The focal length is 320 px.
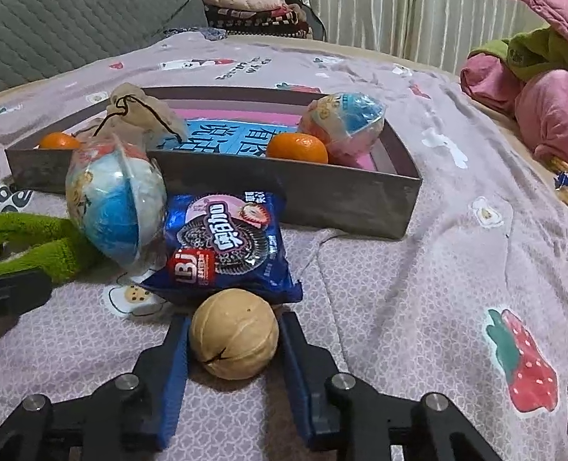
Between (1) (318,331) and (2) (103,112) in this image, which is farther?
(2) (103,112)

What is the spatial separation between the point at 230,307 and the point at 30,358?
3.53 inches

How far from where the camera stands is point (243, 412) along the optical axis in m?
0.094

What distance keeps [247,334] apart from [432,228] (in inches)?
5.17

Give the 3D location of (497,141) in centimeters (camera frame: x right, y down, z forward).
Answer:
(32.5, -13.3, 38.1)

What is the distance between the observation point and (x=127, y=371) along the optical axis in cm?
9.8

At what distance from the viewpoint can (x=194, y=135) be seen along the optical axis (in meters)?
0.274

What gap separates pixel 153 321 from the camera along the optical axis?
0.408 feet

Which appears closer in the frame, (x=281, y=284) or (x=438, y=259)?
(x=281, y=284)

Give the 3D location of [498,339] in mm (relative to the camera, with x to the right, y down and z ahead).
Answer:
(98, 47, 112)

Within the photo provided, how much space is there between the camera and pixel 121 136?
21.4 cm

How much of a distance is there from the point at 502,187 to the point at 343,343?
27.7cm

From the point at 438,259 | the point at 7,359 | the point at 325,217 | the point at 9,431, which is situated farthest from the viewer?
the point at 325,217

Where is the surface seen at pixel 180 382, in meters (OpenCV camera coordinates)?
(-0.031, 0.048, 0.087)

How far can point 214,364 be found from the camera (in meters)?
0.098

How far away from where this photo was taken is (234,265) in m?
0.123

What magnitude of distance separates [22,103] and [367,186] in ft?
1.982

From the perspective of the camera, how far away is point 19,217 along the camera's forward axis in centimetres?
13.4

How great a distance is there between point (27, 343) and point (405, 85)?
759 mm

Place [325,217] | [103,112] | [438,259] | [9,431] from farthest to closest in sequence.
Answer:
[103,112] > [325,217] > [438,259] > [9,431]

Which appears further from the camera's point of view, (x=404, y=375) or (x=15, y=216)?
(x=15, y=216)

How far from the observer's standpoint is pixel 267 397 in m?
0.100

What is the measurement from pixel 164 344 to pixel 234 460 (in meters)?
0.045
